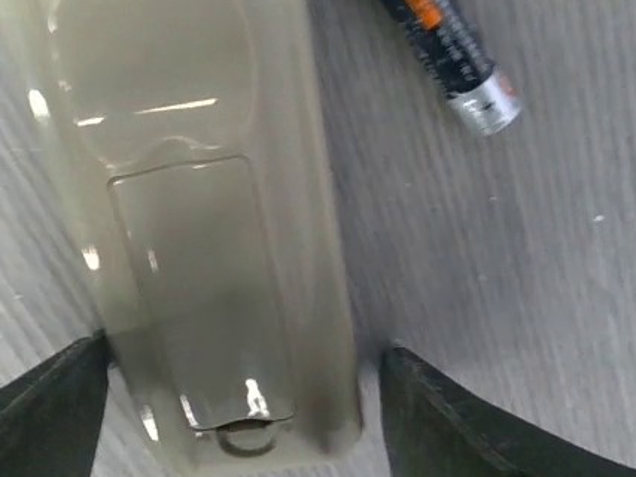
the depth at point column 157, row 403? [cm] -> 12.6cm
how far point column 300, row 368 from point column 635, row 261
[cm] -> 7.7cm
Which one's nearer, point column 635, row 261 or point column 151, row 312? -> Point column 151, row 312
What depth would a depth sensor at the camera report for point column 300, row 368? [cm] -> 12.4cm
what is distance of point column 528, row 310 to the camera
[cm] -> 14.9cm
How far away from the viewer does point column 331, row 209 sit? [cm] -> 11.6cm
